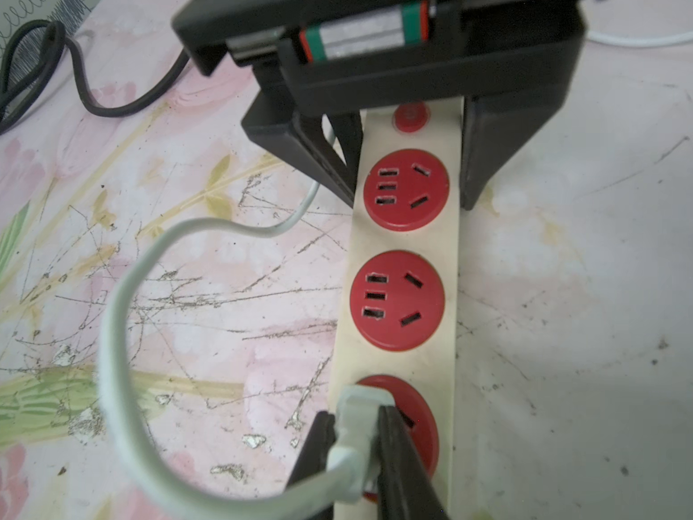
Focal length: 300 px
<question>From the camera, how far is the spot at (481, 486)? Reply in plain English.</question>
<answer>The range from the camera to the spot at (481, 486) is 119 millimetres.</answer>
<question>From the camera, how far is the spot at (314, 34)? Reply in plain English.</question>
<answer>The range from the camera to the spot at (314, 34) is 72 millimetres.</answer>
<question>From the camera, how far is the white plug seen at (358, 436)? Reply in plain English.</question>
<answer>The range from the camera to the white plug seen at (358, 436) is 80 millimetres.</answer>
<question>From the camera, how far is the red button seen at (411, 116)? Reply in plain English.</question>
<answer>The range from the camera to the red button seen at (411, 116) is 142 millimetres.</answer>
<question>From the camera, how far is the power strip seen at (405, 241)? Reply in plain English.</question>
<answer>The range from the camera to the power strip seen at (405, 241) is 127 millimetres.</answer>
